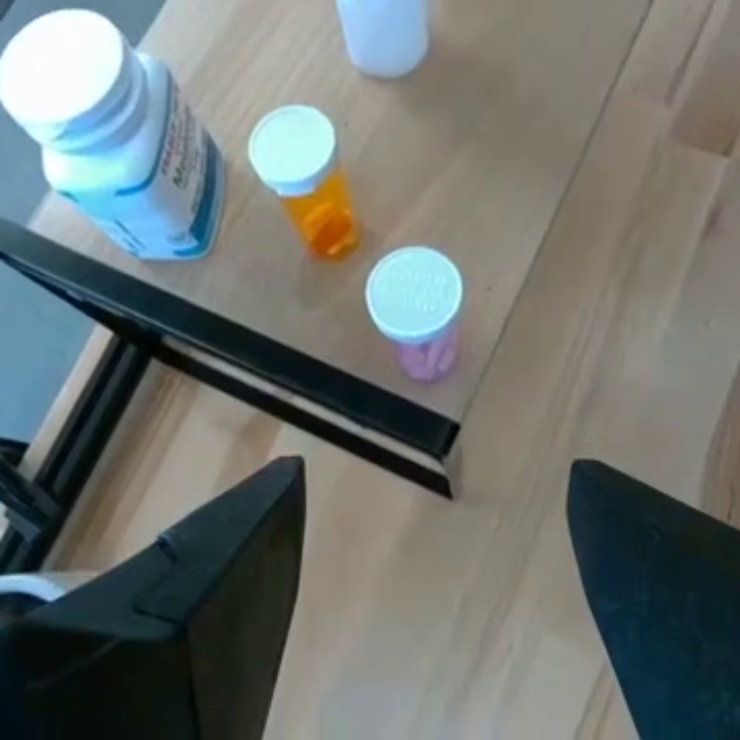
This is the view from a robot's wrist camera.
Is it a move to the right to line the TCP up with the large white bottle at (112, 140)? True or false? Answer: False
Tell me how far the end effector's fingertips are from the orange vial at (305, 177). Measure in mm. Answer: 118 mm, roughly.
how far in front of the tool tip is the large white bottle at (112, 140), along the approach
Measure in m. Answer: Estimated 0.108 m.
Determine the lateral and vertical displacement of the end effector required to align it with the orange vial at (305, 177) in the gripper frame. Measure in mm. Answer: You'd move 35 mm left and 44 mm up.
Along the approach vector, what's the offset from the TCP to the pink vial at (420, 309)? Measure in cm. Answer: 8.3 cm forward.
